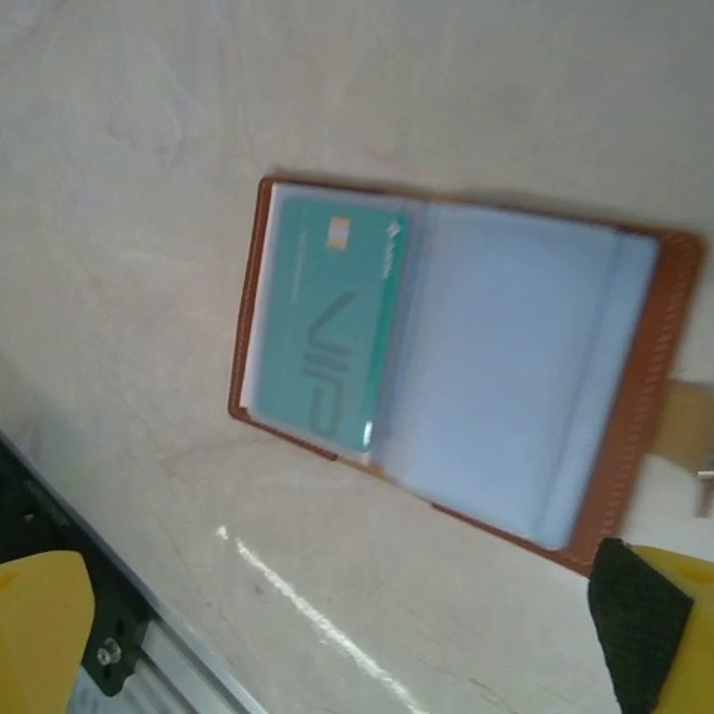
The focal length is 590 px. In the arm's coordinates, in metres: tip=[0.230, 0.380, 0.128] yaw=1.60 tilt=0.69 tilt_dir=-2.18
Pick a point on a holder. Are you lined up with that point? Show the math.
Holder: pixel (505, 387)
Going straight down, the gripper lands at: (527, 452)
Gap right in the image ~ -0.007 m
Gap up in the image ~ 0.019 m
Image right, in the arm's axes = (cos(yaw), sin(yaw)) = (cos(1.60), sin(1.60)) = (-0.029, 1.000)
Image up, in the arm's axes = (-sin(yaw), cos(yaw)) = (-1.000, -0.029)
Move = gap right * image right + gap up * image up = -0.007 * (-0.029, 1.000) + 0.019 * (-1.000, -0.029) = (-0.019, -0.008) m
Target = tip + move = (0.230, 0.380) + (-0.019, -0.008) = (0.211, 0.372) m
Distance to move = sqrt((-0.019)**2 + (-0.008)**2) = 0.021 m
Lined up (within 0.02 m)? 0.021 >= 0.02, so no
